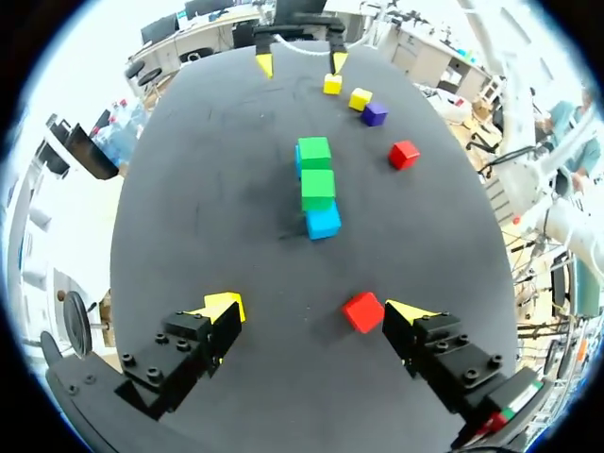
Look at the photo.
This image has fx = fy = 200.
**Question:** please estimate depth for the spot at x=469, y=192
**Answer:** 0.27 m

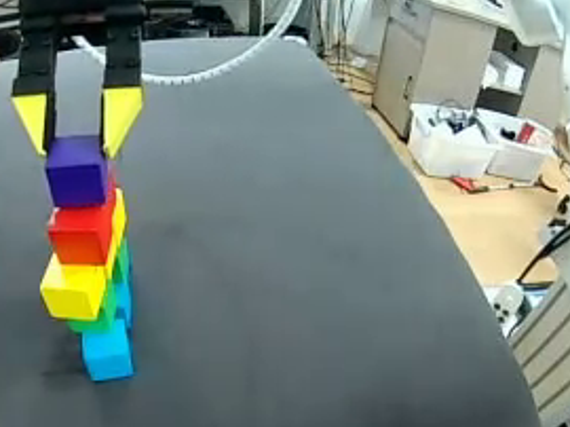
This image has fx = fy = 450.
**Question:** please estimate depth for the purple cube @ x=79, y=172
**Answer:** 0.22 m

